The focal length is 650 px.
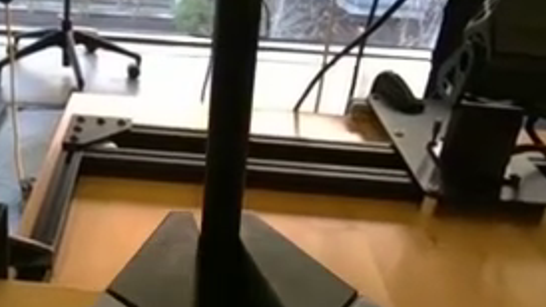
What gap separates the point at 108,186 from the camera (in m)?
0.551

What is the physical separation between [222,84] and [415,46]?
3.328 metres

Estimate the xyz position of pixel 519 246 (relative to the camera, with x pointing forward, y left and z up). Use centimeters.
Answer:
(57.8, -19.6, -7.5)

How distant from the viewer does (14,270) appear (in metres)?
0.409

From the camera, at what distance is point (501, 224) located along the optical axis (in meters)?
0.606

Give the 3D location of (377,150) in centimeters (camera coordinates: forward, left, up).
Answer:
(65.0, -9.5, 0.4)

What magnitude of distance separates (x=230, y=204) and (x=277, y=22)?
130.98 inches

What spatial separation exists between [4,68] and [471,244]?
2.540 m

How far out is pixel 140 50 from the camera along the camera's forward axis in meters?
3.086

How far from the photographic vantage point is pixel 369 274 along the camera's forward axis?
0.510 metres

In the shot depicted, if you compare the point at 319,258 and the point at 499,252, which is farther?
the point at 499,252

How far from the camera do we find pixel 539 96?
582mm

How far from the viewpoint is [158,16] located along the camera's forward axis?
322.8 centimetres

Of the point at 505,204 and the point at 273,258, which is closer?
the point at 273,258

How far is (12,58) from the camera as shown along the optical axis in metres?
2.449

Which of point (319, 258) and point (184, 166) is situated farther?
point (184, 166)

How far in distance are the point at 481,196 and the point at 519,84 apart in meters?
0.101

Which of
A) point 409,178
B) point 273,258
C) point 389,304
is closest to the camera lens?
point 273,258

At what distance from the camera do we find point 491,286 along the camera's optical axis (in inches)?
20.64

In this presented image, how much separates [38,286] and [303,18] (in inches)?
127.02

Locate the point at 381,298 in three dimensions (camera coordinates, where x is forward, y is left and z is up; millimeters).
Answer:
(489, -74, -103)

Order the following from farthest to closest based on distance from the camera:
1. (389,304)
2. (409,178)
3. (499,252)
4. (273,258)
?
(409,178), (499,252), (389,304), (273,258)

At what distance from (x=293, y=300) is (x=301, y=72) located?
3.035 metres
